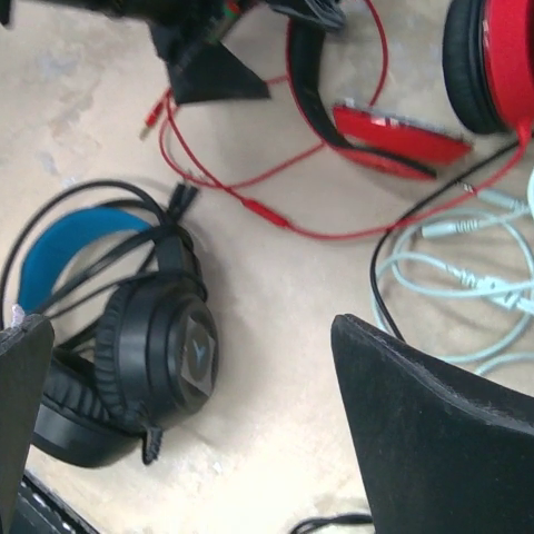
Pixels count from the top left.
The small all-black headset @ (116, 397) remains still. In the picture, must the red headphones @ (515, 41) travel down or up to get to it?
Down
Taking the small all-black headset @ (116, 397) as the fixed target, in which direction, right or left, must the red headphones @ (515, 41) travel within the frame?
Left
